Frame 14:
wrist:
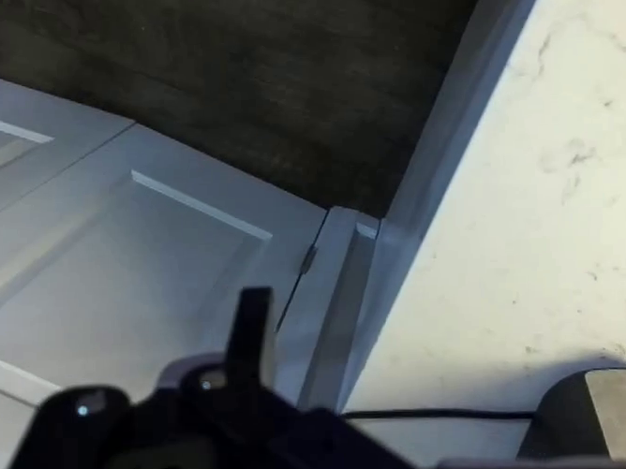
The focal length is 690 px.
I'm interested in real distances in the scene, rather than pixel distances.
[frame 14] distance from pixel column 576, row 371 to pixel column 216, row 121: 111.7 centimetres.
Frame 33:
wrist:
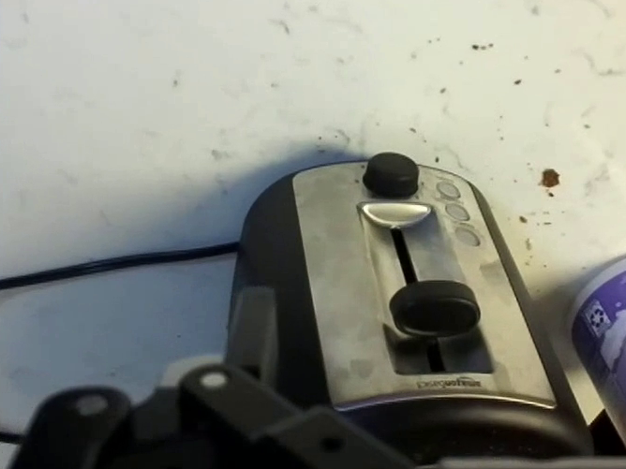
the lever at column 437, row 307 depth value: 26.8 centimetres.
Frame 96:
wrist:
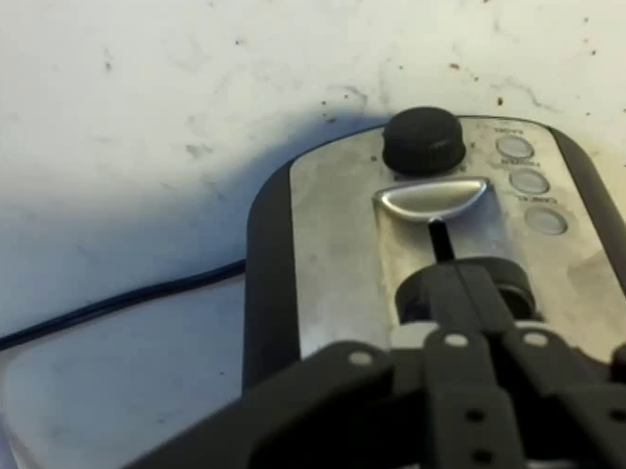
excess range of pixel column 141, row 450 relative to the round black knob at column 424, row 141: 19.8 centimetres.
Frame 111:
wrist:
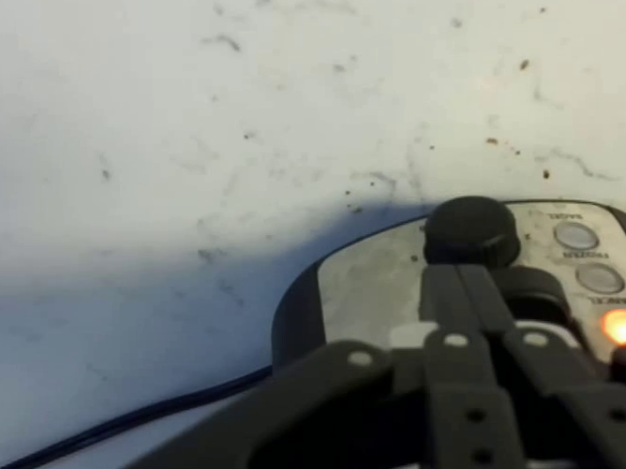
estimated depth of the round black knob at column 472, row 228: 19.7 centimetres.
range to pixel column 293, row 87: 22.0 centimetres.
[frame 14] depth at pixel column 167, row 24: 145.7 centimetres.
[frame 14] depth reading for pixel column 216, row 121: 152.2 centimetres.
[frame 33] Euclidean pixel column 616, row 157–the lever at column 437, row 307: 21.0 centimetres.
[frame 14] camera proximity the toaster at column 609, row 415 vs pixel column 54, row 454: Pixel column 54, row 454.
